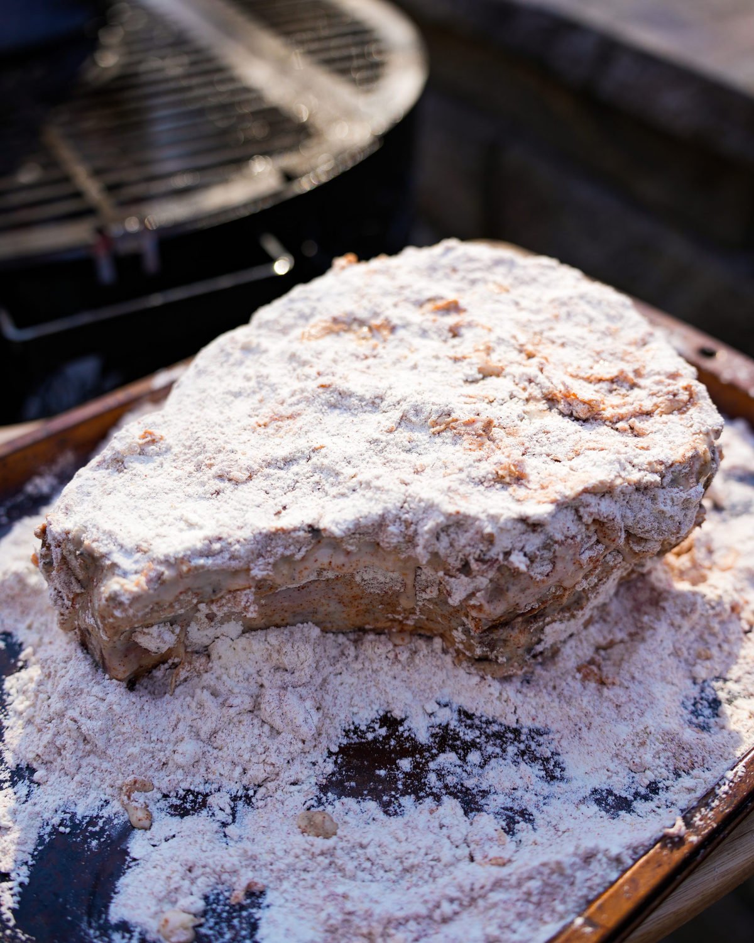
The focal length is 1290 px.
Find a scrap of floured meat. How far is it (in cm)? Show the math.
Pixel: (393, 467)
Endpoints: (39, 552), (704, 391)
Apparent size = sqrt((704 - 39)^2 + (552 - 391)^2) = 684 px
Real size ≈ 21.0 cm
Depth = focal length * real size / apparent size = 1290 * 21.0 / 684 = 39.6 cm
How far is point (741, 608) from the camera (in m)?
0.424
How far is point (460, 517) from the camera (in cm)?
37.5
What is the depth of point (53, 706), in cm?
39.6
